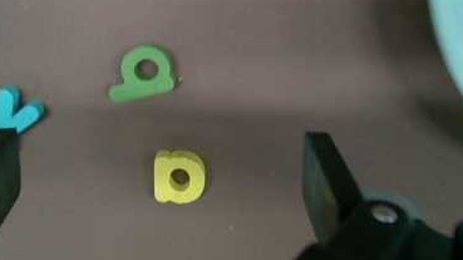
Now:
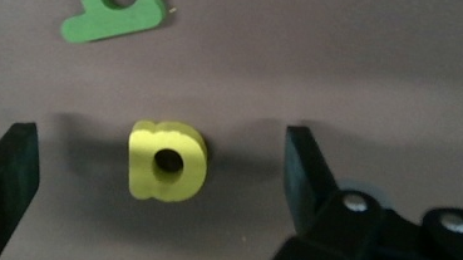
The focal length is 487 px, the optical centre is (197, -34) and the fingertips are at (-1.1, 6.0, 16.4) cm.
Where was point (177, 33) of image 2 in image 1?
[184, 93]
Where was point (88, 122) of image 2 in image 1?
[126, 152]
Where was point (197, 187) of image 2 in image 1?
[199, 193]
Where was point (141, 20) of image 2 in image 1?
[160, 87]
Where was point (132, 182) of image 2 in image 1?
[156, 191]
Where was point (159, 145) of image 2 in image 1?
[173, 166]
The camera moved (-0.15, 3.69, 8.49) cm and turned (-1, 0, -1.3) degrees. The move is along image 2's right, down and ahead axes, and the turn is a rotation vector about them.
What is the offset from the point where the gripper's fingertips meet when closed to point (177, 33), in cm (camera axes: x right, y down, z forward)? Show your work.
Match in image 1: (184, 93)
Lens distortion: small
Without the rotation = (184, 93) rotated by (1, 0, 1.3) degrees = (181, 84)
Parallax in y = 84 − 33 = 51 px
Pixels from centre = 84 − (-34) = 118 px
Depth = (focal length × move down − pixels from centre × move ahead) / parallax = (487 × 3.69 − 118 × 8.49) / 51 = (1797.03 − 1001.82) / 51 = 795.21 / 51 = 15.6 cm
Right of the camera = (x − centre x) × depth / focal length = (177 − 197) × 15.6 / 487 = -0.6 cm
Down from the camera = (y − centre y) × depth / focal length = (33 − (-34)) × 15.6 / 487 = 2.1 cm
From the fingertips = (right, down, depth) − fingertips = (-0.6, 2.1, 15.6) − (-1.1, 6.0, 16.4) = (0.5, -3.9, -0.8) cm
Between the fingers? no
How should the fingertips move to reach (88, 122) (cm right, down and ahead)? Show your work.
Match in image 1: (126, 152)
Lens distortion: small
Without the rotation = (126, 152) rotated by (1, 0, 1.3) degrees = (122, 141)
Parallax in x = 122 − 88 = 34 px
Pixels from centre = 122 − 197 = -75 px
Depth = (focal length × move right − pixels from centre × move ahead) / parallax = (487 × (-0.15) − (-75) × 8.49) / 34 = (-73.05 − (-636.75)) / 34 = 563.7 / 34 = 16.6 cm
Right of the camera = (x − centre x) × depth / focal length = (88 − 197) × 16.6 / 487 = -3.7 cm
Down from the camera = (y − centre y) × depth / focal length = (122 − (-34)) × 16.6 / 487 = 5.3 cm
From the fingertips = (right, down, depth) − fingertips = (-3.7, 5.3, 16.6) − (-1.1, 6.0, 16.4) = (-2.6, -0.7, 0.2) cm
Between the fingers? maybe
